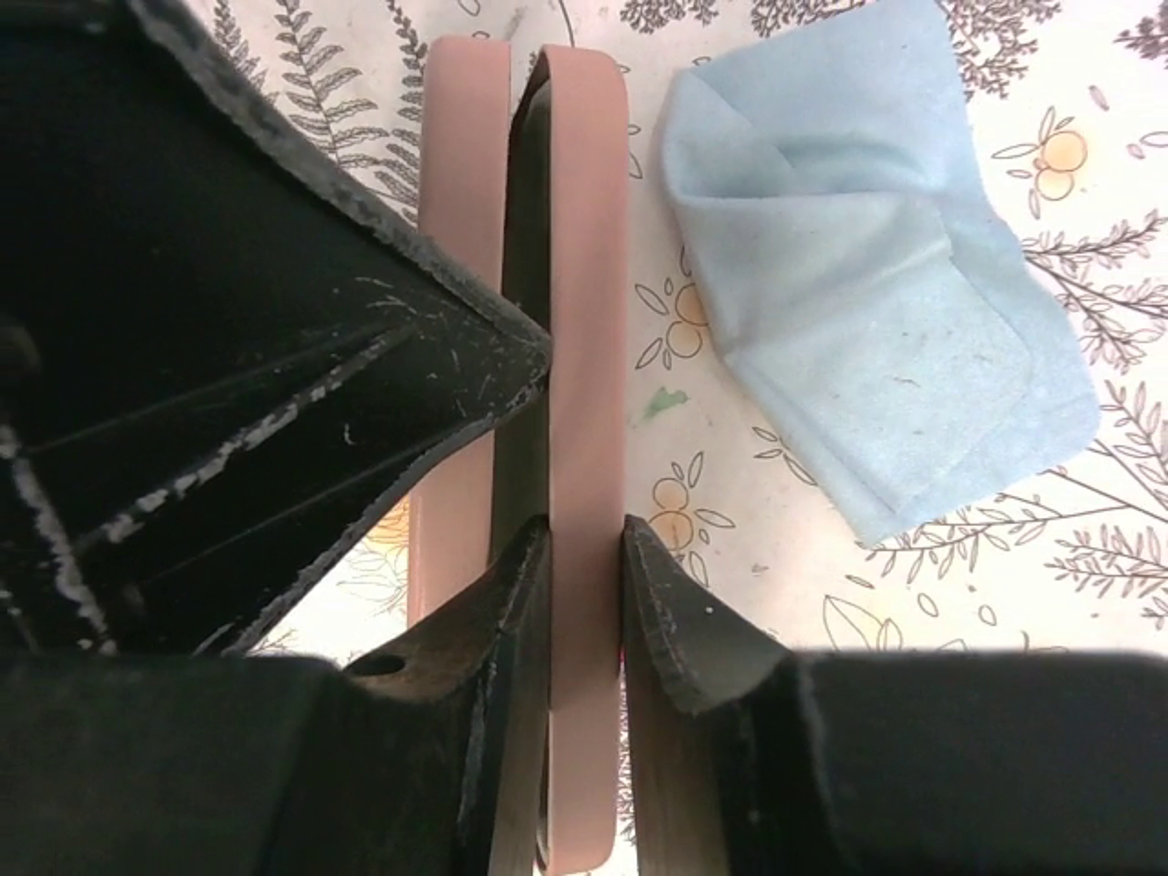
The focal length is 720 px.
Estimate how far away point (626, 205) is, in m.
0.125
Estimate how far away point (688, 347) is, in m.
0.189
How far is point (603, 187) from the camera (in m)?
0.123
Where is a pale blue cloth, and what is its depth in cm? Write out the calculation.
Location: (882, 320)
Edges: (772, 41), (961, 504)
Size in pixels = √((961 - 772)² + (504 - 41)²) = 500 px
Actual size ≈ 12.7 cm
Distance = focal length · actual size / size in pixels = 720 · 12.7 / 500 = 18.3 cm
